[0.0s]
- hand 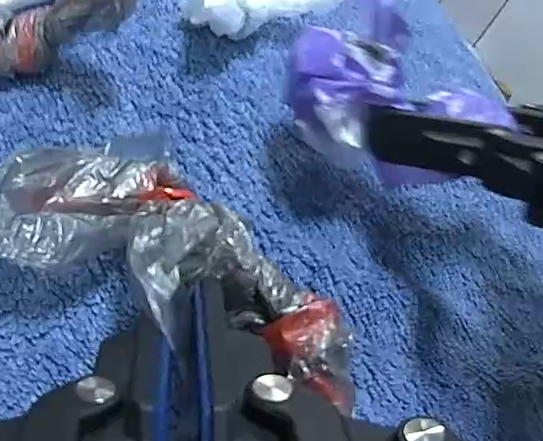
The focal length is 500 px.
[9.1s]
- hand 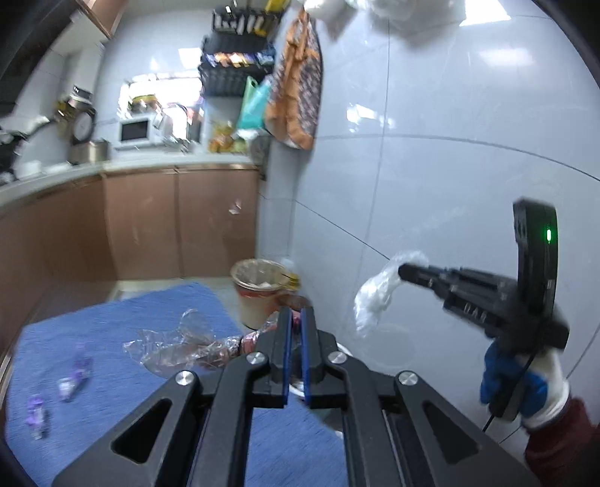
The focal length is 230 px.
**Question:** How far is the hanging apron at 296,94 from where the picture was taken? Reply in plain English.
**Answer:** Seen from the camera, the hanging apron at 296,94 lies at a depth of 81.5 centimetres.

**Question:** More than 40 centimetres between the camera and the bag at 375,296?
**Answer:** No

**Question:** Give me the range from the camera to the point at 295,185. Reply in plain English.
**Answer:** The camera is separated from the point at 295,185 by 109.4 centimetres.

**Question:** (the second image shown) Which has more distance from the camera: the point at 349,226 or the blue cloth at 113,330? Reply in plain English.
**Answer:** Seen from the camera, of the blue cloth at 113,330 and the point at 349,226 the further one is the point at 349,226.

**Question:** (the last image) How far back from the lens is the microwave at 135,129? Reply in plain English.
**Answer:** The z-distance from the camera to the microwave at 135,129 is 119.9 centimetres.

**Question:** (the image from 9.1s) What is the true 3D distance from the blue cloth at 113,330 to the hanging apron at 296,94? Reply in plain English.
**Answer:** The 3D distance between the blue cloth at 113,330 and the hanging apron at 296,94 comes to 103.7 centimetres.

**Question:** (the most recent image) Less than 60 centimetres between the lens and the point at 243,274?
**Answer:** No

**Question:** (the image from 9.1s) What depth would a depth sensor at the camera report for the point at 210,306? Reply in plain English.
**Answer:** The point at 210,306 sits 50.2 centimetres from the camera.

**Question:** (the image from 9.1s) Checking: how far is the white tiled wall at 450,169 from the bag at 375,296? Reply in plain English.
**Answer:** The direct distance between the white tiled wall at 450,169 and the bag at 375,296 works out to 33.0 centimetres.

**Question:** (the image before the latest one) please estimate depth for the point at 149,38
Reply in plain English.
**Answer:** From the lens, the point at 149,38 is about 20.0 centimetres away.

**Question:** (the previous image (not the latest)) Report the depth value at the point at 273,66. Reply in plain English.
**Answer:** The z-distance from the camera to the point at 273,66 is 23.1 centimetres.

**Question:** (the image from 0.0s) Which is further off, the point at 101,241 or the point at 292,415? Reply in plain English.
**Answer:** Seen from the camera, of the point at 101,241 and the point at 292,415 the further one is the point at 101,241.

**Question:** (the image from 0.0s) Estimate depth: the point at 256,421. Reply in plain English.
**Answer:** The depth of the point at 256,421 is 7.9 centimetres.

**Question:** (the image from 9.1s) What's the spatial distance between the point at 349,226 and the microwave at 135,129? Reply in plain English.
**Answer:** The 3D distance between the point at 349,226 and the microwave at 135,129 comes to 165.4 centimetres.

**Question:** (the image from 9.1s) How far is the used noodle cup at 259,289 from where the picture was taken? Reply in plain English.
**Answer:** The camera sees the used noodle cup at 259,289 at a depth of 95.8 centimetres.

